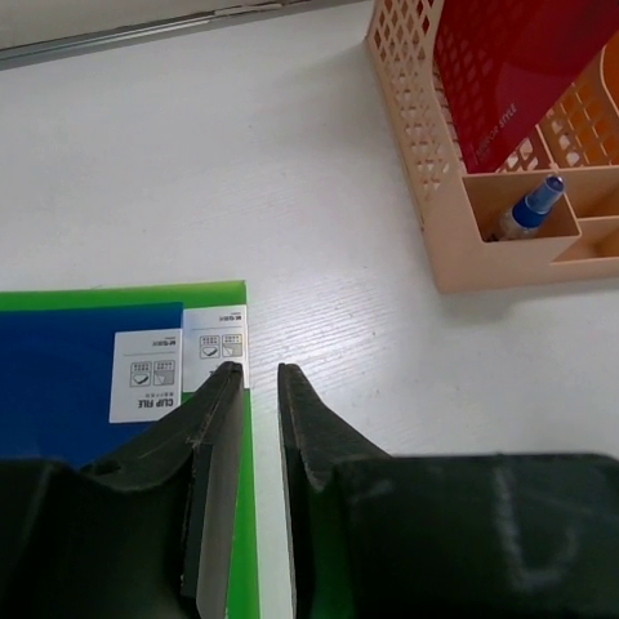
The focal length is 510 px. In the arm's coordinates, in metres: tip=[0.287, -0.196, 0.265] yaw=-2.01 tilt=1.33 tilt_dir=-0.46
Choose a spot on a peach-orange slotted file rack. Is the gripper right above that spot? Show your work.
Peach-orange slotted file rack: pixel (618, 222)
Spot straight below the gripper: (249, 480)
Gap right in the image ~ 0.310 m
Gap up in the image ~ 0.203 m
Image right, in the arm's axes = (cos(yaw), sin(yaw)) = (cos(-2.01), sin(-2.01)) = (-0.425, -0.905)
Image up, in the arm's axes = (-sin(yaw), cos(yaw)) = (0.905, -0.425)
Move = gap right * image right + gap up * image up = 0.310 * (-0.425, -0.905) + 0.203 * (0.905, -0.425) = (0.052, -0.367) m
New position = tip + move = (0.287, -0.196) + (0.052, -0.367) = (0.339, -0.563) m
Distance to move = sqrt(0.052**2 + (-0.367)**2) = 0.371 m
Lined up (within 0.02 m)? 0.371 >= 0.02, so no
